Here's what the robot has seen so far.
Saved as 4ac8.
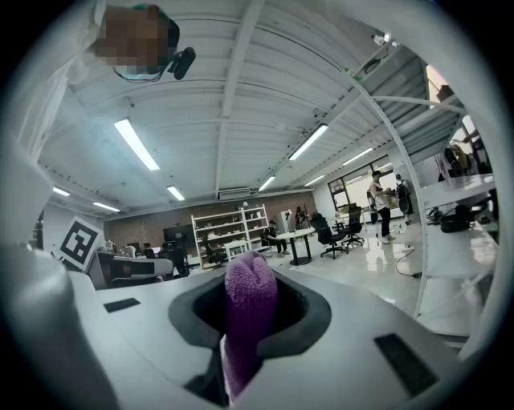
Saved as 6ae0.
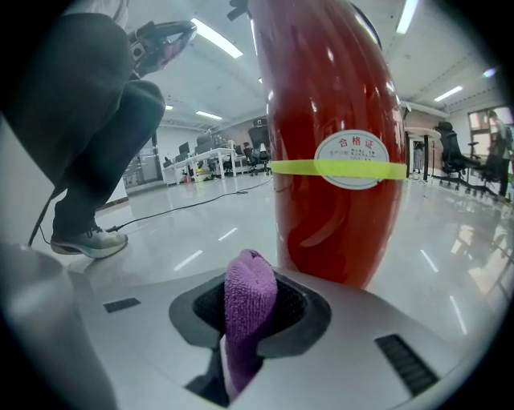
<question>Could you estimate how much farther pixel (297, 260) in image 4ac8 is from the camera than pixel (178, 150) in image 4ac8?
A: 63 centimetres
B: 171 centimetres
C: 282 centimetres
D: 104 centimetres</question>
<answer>A</answer>
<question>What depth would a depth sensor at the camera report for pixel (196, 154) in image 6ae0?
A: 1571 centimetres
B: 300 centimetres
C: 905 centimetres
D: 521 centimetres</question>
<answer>B</answer>
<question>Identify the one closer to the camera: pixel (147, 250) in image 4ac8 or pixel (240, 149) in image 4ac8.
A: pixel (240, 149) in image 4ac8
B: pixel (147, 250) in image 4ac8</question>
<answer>A</answer>
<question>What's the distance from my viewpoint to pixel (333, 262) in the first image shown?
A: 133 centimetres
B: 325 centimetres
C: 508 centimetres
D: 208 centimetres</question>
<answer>D</answer>
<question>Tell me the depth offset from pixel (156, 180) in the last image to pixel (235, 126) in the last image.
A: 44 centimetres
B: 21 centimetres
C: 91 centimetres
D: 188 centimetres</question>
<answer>C</answer>
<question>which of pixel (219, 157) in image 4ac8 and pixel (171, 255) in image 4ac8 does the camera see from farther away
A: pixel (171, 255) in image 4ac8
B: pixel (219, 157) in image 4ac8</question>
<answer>B</answer>
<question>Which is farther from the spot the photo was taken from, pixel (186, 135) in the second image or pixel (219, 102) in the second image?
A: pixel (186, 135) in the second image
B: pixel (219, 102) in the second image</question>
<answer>A</answer>
